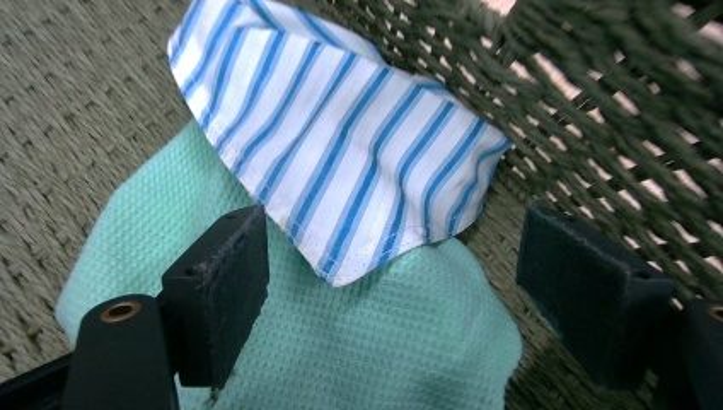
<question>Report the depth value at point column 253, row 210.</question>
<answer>The distance from the camera to point column 253, row 210 is 9.2 cm.</answer>
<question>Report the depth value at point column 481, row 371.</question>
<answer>The distance from the camera to point column 481, row 371 is 12.1 cm.</answer>
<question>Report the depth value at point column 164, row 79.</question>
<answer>The distance from the camera to point column 164, row 79 is 17.5 cm.</answer>
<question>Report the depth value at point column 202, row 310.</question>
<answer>The distance from the camera to point column 202, row 310 is 6.6 cm.</answer>
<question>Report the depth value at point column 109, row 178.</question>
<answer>The distance from the camera to point column 109, row 178 is 16.3 cm.</answer>
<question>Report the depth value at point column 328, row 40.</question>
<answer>The distance from the camera to point column 328, row 40 is 15.0 cm.</answer>
